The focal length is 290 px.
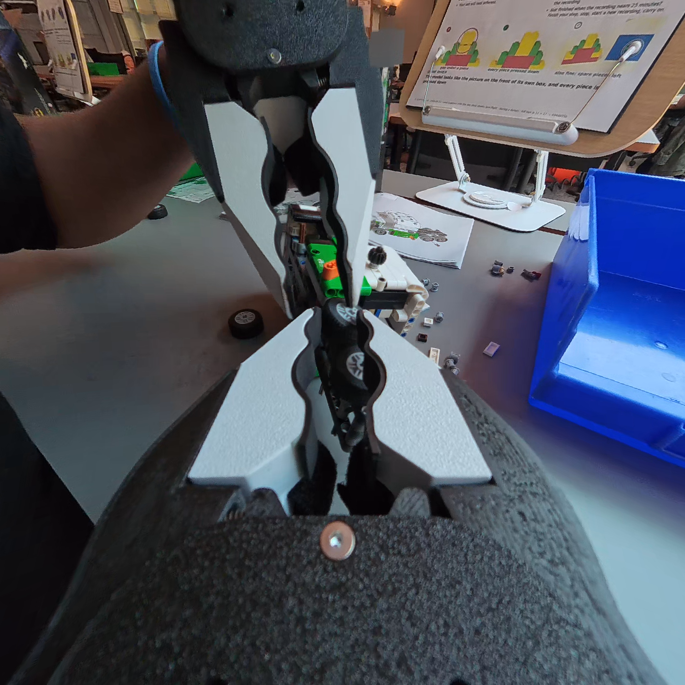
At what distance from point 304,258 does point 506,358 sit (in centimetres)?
19.2

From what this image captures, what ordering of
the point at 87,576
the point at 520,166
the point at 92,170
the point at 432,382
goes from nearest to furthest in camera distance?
the point at 87,576 → the point at 432,382 → the point at 92,170 → the point at 520,166

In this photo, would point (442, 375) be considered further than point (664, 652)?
No

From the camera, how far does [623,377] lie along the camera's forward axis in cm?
23.2

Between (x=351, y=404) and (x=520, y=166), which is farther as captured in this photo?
(x=520, y=166)

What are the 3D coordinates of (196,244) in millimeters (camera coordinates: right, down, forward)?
(-201, -134, 395)

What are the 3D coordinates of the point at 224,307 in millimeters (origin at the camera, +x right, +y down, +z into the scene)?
(-121, -36, 296)

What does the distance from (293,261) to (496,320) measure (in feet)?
0.677

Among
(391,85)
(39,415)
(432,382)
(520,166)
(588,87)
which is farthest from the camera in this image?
(520,166)

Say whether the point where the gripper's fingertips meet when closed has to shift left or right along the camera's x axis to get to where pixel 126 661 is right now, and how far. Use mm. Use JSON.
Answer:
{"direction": "left", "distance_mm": 28}

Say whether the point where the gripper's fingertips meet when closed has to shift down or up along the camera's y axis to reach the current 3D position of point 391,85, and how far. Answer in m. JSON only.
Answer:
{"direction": "up", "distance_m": 0.405}

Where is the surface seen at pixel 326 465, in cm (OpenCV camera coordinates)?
(-1.0, 7.7, 17.9)

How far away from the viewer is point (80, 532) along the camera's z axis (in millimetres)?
155

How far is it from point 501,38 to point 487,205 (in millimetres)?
208

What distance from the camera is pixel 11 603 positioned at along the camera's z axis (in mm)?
125

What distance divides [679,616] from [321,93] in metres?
0.299

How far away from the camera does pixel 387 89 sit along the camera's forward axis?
0.463 metres

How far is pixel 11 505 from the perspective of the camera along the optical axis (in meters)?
0.152

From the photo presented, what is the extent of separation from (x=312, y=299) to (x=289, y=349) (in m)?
0.095

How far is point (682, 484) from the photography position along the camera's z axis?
176 mm

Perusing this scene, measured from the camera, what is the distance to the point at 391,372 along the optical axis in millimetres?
94

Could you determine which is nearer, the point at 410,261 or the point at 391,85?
the point at 410,261

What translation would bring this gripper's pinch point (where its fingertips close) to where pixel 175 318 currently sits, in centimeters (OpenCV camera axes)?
(-16.3, -0.9, 13.0)

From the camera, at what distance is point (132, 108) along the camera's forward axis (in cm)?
21.1

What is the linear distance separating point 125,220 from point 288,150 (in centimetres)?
20.8

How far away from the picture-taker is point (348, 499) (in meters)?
0.165

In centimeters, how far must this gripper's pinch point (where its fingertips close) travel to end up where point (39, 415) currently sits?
22.9
